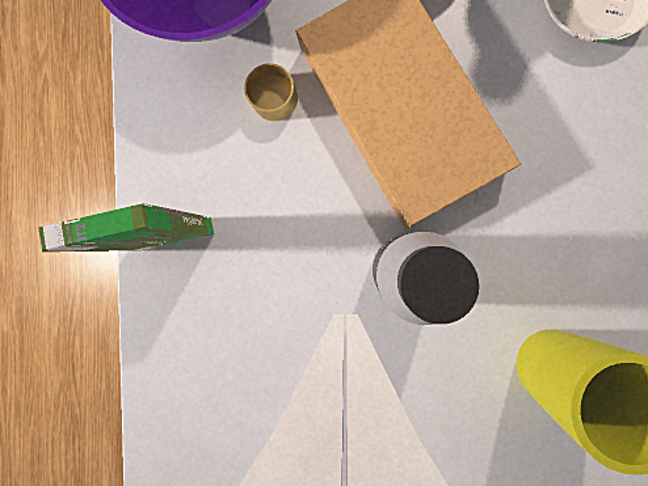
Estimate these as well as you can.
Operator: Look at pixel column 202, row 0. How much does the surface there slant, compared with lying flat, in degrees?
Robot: 0
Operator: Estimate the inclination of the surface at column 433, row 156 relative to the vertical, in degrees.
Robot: 90
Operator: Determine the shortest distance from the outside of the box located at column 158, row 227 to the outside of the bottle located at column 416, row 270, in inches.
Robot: 4.4
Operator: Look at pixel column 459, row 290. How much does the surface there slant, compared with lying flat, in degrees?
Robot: 0
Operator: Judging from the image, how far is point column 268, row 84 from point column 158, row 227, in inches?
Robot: 5.2
